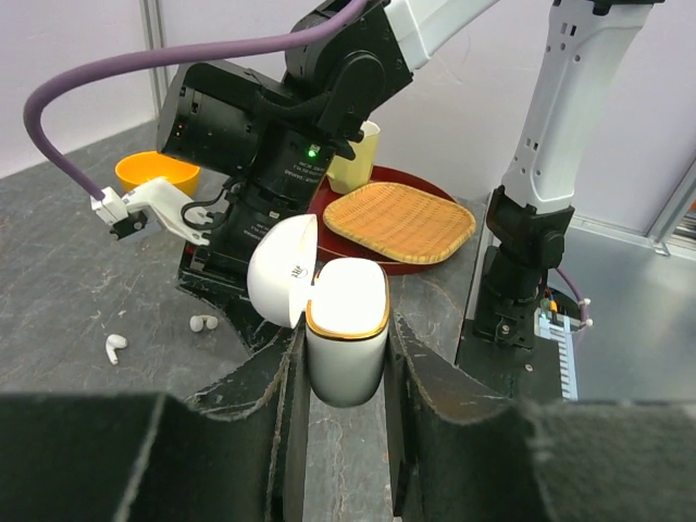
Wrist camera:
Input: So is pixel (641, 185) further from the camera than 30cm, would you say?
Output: Yep.
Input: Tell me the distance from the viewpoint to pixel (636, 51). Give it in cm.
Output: Roughly 62.4cm.
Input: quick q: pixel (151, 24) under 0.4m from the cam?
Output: Nope.
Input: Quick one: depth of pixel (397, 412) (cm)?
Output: Roughly 9.5cm.
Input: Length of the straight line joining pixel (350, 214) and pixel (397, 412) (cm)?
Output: Roughly 54.8cm.
